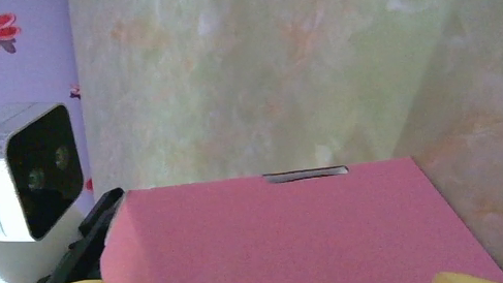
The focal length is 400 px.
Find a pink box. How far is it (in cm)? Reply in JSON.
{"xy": [249, 281], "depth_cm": 11.1}
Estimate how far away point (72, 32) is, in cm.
71.8
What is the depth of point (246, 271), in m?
0.113
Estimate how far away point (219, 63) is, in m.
0.311
